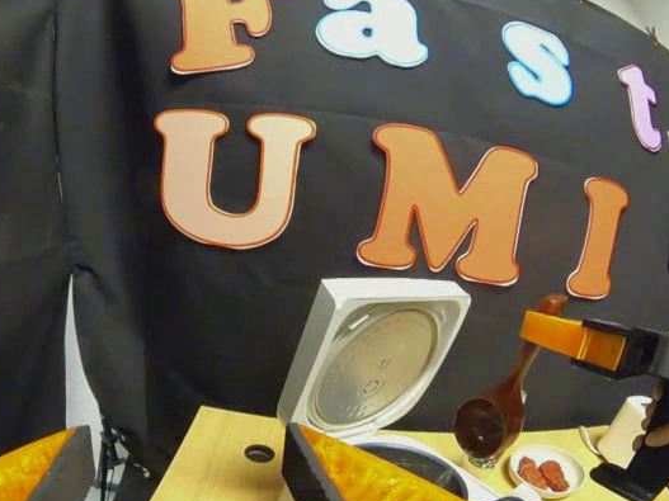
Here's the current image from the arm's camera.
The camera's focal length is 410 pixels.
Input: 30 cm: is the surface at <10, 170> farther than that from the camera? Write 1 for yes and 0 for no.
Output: 1
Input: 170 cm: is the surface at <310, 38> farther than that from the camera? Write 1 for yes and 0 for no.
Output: 0
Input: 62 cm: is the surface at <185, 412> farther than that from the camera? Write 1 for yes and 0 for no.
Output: 1
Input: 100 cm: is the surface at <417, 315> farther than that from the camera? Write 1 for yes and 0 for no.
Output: 0
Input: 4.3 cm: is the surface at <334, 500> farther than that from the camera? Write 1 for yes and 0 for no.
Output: 1
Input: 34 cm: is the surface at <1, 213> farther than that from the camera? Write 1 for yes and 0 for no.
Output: 1
